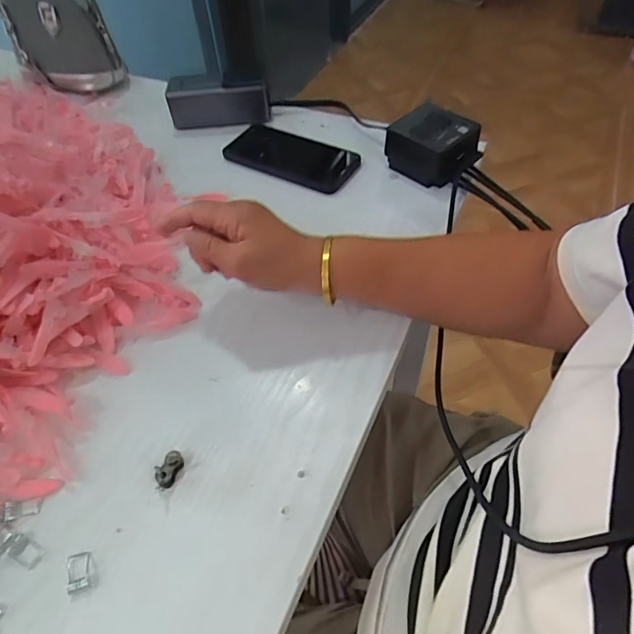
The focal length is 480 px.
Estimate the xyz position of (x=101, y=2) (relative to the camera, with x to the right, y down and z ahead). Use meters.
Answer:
(-0.735, -1.071, 1.593)

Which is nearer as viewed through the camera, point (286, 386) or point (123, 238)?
point (286, 386)

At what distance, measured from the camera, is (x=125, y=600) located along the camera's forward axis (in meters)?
0.29

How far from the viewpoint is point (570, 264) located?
0.33 metres

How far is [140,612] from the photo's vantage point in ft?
0.96

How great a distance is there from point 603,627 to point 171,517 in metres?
0.25

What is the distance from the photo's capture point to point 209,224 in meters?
0.37

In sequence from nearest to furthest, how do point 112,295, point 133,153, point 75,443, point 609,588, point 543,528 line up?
point 609,588, point 543,528, point 75,443, point 112,295, point 133,153

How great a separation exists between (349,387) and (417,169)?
27.6 centimetres

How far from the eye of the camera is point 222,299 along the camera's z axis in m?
0.44

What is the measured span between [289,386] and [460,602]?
182 mm

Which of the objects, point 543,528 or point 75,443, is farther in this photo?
point 75,443

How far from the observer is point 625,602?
18.9 centimetres

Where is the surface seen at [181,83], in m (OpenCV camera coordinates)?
(-0.173, -0.298, 0.600)

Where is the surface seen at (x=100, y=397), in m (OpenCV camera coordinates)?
(-0.172, 0.064, 0.381)

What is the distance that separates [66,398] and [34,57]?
0.54m

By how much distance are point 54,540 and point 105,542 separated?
3.4 centimetres

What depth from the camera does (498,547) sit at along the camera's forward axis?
27.7 centimetres

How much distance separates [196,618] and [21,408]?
0.653 ft

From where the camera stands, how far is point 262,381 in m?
0.39

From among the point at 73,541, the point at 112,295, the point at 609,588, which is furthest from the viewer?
the point at 112,295

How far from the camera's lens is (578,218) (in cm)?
195.9

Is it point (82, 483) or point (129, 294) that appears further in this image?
point (129, 294)
